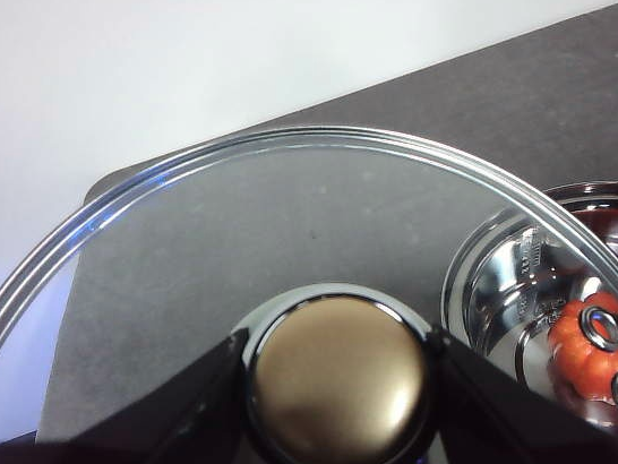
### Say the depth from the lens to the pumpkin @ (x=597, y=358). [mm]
The depth is 328 mm.

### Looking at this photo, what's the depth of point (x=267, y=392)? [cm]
About 10.3 cm.

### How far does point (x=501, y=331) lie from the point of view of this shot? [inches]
Its depth is about 15.4 in.

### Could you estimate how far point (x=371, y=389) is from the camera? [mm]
About 101 mm.

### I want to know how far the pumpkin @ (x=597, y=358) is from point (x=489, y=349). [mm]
Estimated: 77 mm.

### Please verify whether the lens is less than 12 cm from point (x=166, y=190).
no

